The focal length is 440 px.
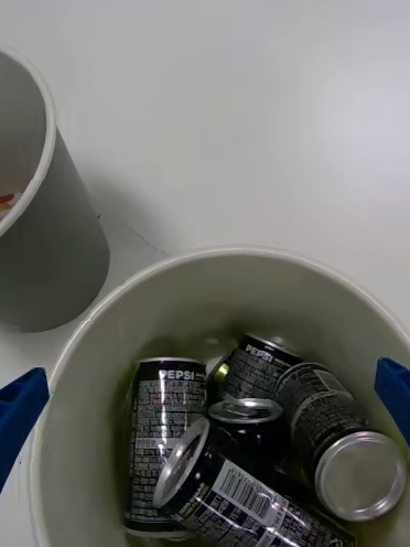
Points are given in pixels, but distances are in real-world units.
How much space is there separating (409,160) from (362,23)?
24.7 centimetres

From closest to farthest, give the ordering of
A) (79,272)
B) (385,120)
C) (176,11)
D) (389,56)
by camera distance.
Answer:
1. (79,272)
2. (385,120)
3. (389,56)
4. (176,11)

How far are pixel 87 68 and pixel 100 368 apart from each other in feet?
1.630

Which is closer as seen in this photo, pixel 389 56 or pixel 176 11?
pixel 389 56

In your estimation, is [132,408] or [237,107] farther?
[237,107]

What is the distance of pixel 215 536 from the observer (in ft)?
0.741

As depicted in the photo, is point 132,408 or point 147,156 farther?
point 147,156

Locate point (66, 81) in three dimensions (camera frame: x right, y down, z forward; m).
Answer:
(-0.196, -0.273, 0.601)

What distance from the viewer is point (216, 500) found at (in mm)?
222

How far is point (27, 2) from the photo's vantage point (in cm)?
66.4

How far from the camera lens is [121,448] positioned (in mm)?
314

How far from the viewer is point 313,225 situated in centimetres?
49.9

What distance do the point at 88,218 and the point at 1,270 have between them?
0.118 m

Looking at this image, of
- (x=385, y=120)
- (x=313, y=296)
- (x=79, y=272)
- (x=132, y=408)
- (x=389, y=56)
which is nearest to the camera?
(x=313, y=296)

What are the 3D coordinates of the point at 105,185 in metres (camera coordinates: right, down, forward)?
(-0.124, -0.109, 0.536)

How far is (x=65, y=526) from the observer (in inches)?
8.77

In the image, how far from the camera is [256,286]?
0.280 metres

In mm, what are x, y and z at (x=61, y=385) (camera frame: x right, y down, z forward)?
(-77, 60, 235)

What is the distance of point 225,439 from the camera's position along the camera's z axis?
245 mm

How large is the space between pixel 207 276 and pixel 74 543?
0.157 m

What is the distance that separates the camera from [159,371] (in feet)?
0.962

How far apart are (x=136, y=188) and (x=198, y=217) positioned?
0.294ft

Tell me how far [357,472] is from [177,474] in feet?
0.311
